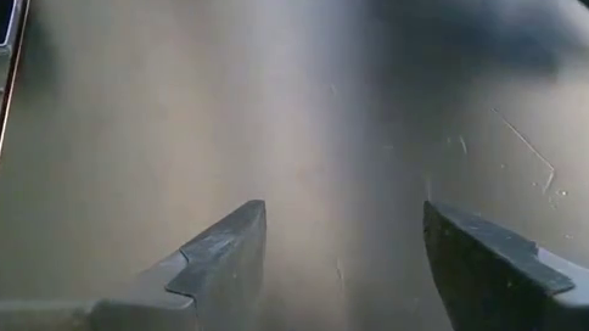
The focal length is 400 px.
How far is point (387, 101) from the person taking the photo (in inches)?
8.70

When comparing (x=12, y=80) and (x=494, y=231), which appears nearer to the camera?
(x=494, y=231)

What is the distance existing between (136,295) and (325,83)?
0.183 meters

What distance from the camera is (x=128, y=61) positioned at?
231 mm

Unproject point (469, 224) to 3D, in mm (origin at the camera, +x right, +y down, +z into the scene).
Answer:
(39, 13, 86)

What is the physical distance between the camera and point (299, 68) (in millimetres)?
229

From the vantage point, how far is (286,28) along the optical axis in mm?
239

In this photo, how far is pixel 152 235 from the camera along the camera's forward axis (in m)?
0.196

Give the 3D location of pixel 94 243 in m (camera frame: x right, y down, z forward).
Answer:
(-0.096, 0.038, 0.195)

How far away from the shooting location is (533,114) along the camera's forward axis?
21.8 centimetres

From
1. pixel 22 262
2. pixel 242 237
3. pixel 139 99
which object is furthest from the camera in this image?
pixel 139 99

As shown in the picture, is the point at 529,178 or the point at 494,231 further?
the point at 529,178

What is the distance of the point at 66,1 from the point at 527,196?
0.293 meters

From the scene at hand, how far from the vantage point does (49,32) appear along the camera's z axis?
0.239m

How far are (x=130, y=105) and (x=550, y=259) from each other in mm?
211

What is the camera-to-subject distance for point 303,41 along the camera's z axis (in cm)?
23.6

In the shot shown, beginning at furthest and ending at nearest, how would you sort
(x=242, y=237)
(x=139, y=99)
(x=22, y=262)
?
(x=139, y=99)
(x=22, y=262)
(x=242, y=237)

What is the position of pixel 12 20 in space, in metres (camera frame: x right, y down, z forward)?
(-0.162, -0.084, 0.230)

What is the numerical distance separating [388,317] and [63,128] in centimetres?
19.3

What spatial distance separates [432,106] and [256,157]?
0.103 metres

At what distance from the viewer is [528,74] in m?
0.227

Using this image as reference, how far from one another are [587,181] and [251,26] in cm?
20.9
